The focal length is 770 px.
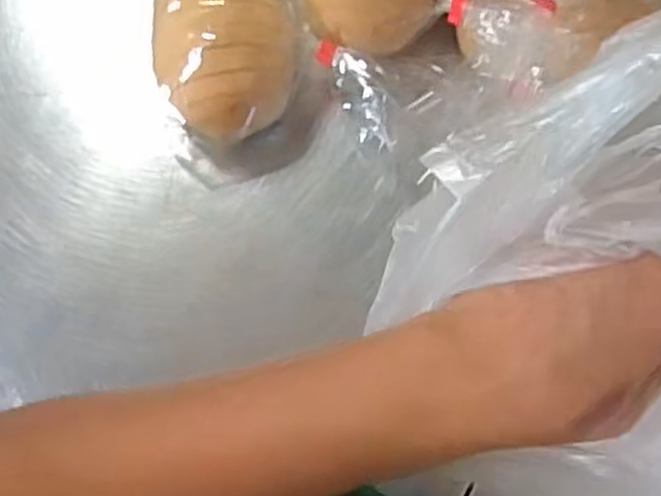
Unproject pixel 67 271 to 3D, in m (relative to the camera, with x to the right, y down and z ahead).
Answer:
(-0.167, 0.016, 0.502)

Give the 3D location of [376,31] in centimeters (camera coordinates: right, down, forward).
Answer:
(2.8, -12.7, 47.1)

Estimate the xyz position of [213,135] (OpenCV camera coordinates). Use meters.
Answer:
(-0.069, -0.065, 0.473)

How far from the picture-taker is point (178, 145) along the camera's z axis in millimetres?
500

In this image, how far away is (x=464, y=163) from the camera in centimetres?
27.6

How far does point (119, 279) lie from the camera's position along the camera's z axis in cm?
49.6

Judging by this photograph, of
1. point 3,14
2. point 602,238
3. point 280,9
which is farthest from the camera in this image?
point 3,14

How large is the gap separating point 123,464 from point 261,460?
0.147 ft

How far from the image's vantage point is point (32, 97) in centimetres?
52.1

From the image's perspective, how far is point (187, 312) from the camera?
48.3 centimetres

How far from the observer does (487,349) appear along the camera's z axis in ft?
0.906

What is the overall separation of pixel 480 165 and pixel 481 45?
0.642 feet

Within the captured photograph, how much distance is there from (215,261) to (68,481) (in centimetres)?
25.0

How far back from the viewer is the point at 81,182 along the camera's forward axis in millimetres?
511

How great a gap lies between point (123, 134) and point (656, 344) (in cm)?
36.1

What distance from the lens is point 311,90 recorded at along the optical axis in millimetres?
511

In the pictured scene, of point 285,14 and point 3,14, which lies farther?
point 3,14

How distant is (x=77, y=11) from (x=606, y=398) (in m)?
0.421

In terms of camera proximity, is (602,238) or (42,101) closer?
(602,238)

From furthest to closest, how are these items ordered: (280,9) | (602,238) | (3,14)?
(3,14) > (280,9) > (602,238)

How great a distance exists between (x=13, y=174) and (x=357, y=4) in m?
0.244

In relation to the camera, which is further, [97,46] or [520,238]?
[97,46]

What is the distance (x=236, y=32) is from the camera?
17.94 inches
